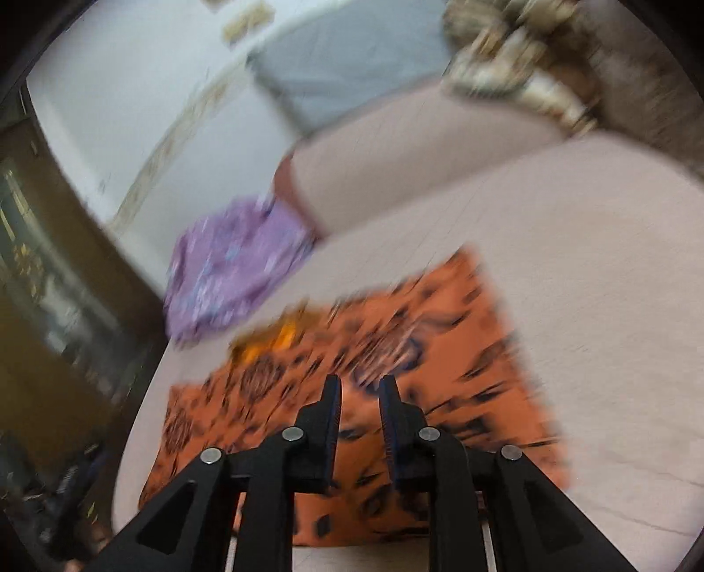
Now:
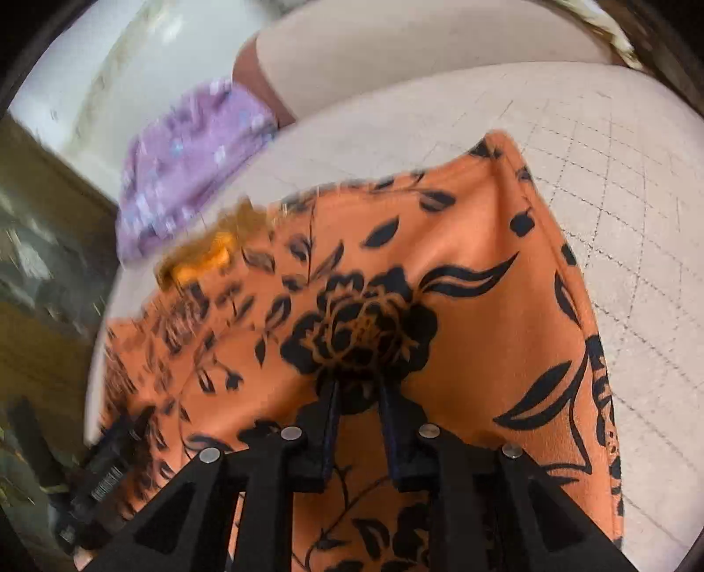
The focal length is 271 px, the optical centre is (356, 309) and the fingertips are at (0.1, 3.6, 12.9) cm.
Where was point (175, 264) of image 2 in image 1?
[246, 342]
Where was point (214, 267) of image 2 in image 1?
[281, 345]
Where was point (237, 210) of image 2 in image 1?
[301, 306]
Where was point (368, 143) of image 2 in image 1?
[388, 257]
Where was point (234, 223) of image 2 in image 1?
[298, 315]
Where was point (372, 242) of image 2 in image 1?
[391, 322]
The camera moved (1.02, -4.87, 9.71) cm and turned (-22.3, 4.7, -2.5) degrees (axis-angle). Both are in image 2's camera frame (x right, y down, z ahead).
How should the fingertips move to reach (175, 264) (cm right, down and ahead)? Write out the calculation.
Same point in image 1: (246, 342)
Lens distortion: too large to triangulate
Depth ≈ 25.0 cm
Right of the camera ≈ -20.2 cm
Down from the camera ≈ -5.1 cm
Offset = (right, down, depth) − fingertips = (-20.2, -5.1, 25.0) − (0.1, 3.6, 12.9) = (-20.3, -8.7, 12.1) cm
Would closing now pinch that exact spot? no
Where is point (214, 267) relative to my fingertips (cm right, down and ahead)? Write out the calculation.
Same point in image 1: (281, 345)
Lens distortion: too large to triangulate
Depth ≈ 21.9 cm
Right of the camera ≈ -12.9 cm
Down from the camera ≈ -3.8 cm
Offset = (right, down, depth) − fingertips = (-12.9, -3.8, 21.9) − (0.1, 3.6, 12.9) = (-13.0, -7.4, 9.0) cm
Would closing now pinch that exact spot? no
